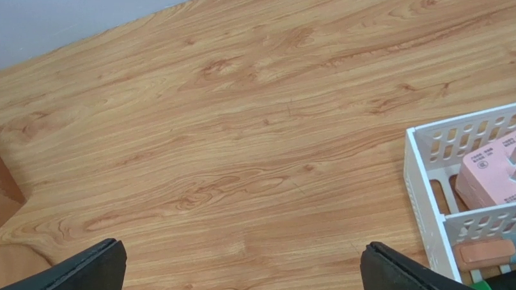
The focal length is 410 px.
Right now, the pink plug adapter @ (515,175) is 29 cm from the gripper tips.
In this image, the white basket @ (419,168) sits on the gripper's right.
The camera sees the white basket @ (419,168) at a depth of 32 cm.
